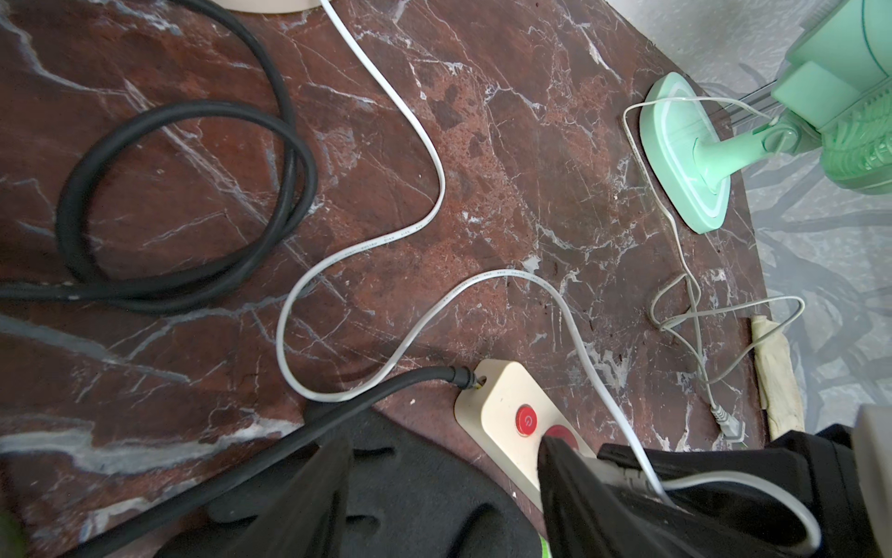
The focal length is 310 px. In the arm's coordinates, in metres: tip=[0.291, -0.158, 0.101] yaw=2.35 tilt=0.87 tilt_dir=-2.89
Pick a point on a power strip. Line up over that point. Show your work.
Power strip: at (506, 413)
Where the gripper would land: (364, 417)
Error right in the image ≈ 0.080 m
Error up in the image ≈ -0.002 m
Image right, in the arm's axes = (cos(yaw), sin(yaw)) = (cos(2.35), sin(2.35)) = (-0.703, 0.711)
Image up, in the arm's axes = (-sin(yaw), cos(yaw)) = (-0.711, -0.703)
Move = error right · image right + error up · image up = 0.080 · (-0.703, 0.711) + (-0.002) · (-0.711, -0.703) = (-0.055, 0.058) m
Goal = tip + move = (0.291, -0.158) + (-0.055, 0.058) = (0.236, -0.100) m
Length of the move = √((-0.055)² + 0.058²) = 0.080 m
Lined up before moving (within 0.02 m)? 0.080 ≥ 0.02, so no
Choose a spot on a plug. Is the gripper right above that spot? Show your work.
Plug: at (732, 427)
Where the gripper would land: (364, 417)
Error right in the image ≈ 0.432 m
Error up in the image ≈ -0.040 m
Image right, in the arm's axes = (cos(yaw), sin(yaw)) = (cos(2.35), sin(2.35)) = (-0.703, 0.711)
Image up, in the arm's axes = (-sin(yaw), cos(yaw)) = (-0.711, -0.703)
Move = error right · image right + error up · image up = 0.432 · (-0.703, 0.711) + (-0.040) · (-0.711, -0.703) = (-0.275, 0.335) m
Goal = tip + move = (0.291, -0.158) + (-0.275, 0.335) = (0.016, 0.177) m
Length of the move = √((-0.275)² + 0.335²) = 0.433 m
Lined up (within 0.02 m)? 0.433 ≥ 0.02, so no
